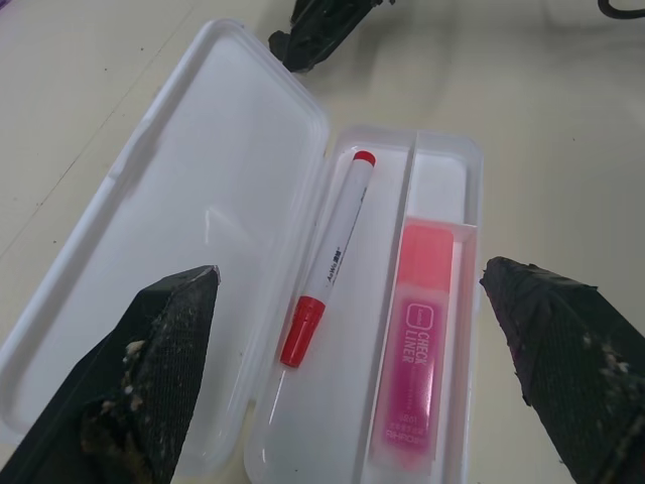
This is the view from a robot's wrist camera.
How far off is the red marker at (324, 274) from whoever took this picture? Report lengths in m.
0.205 meters
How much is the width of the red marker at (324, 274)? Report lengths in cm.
1.3 centimeters
